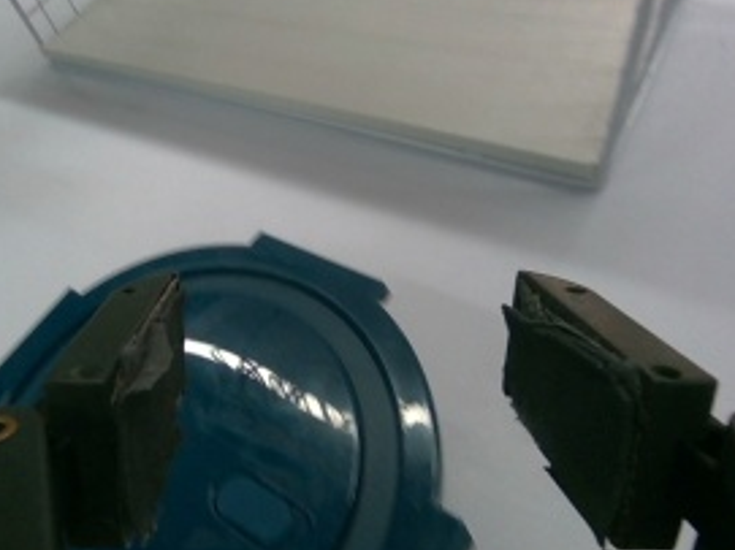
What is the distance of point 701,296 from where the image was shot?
24.8cm

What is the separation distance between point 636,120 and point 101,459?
0.995ft

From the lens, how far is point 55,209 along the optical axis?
0.328 meters

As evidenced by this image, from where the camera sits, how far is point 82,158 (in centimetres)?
35.1

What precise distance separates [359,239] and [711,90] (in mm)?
187

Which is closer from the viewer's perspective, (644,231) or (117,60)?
(644,231)

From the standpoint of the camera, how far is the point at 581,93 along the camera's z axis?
0.300m

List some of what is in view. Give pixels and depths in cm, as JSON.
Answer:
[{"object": "blue lid", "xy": [267, 418], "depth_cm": 16.2}]

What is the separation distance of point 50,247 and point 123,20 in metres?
0.199

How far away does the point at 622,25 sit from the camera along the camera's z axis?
0.324 m

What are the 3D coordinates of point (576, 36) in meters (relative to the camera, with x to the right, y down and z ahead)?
(0.108, -0.125, 0.324)

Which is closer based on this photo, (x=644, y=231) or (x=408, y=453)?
(x=408, y=453)

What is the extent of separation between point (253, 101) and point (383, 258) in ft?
0.460

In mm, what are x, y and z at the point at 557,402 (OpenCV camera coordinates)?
(27, 18, 89)

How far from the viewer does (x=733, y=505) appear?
0.213 feet

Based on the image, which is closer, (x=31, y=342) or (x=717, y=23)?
(x=31, y=342)

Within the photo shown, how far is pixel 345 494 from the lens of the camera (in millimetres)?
149

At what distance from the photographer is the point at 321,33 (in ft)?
1.192
